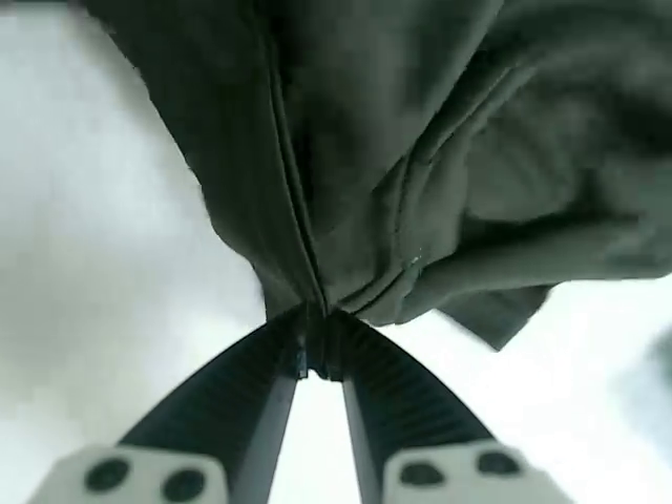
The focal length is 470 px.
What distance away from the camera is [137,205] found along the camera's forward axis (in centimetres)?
16.6

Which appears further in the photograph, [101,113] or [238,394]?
[101,113]

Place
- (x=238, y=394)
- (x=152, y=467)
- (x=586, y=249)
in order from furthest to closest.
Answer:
1. (x=586, y=249)
2. (x=238, y=394)
3. (x=152, y=467)

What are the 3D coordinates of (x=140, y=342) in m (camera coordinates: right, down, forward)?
(-0.080, 0.035, 0.183)

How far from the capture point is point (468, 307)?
17.7 centimetres

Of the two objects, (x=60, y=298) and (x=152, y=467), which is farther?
(x=60, y=298)

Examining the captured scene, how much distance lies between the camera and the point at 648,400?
0.195m

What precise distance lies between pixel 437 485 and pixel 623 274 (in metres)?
0.123

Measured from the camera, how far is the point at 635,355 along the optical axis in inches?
7.42

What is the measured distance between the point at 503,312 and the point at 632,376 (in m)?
0.065

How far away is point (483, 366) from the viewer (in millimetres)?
189

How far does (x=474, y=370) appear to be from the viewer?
0.189 m

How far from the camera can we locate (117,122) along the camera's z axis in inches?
6.18

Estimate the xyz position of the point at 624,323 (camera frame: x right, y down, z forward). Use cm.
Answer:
(10.7, 2.8, 18.4)

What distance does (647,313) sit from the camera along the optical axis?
0.600ft

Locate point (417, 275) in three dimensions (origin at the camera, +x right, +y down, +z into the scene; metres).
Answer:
(0.024, 0.008, 0.160)

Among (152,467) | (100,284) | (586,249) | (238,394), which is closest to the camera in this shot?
(152,467)

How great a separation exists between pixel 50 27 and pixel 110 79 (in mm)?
23

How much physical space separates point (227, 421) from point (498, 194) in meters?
0.109

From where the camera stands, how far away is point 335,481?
0.204 meters

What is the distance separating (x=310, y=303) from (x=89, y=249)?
9.0 cm

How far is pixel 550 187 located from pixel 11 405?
221 mm

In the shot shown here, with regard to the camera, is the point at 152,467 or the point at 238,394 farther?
the point at 238,394
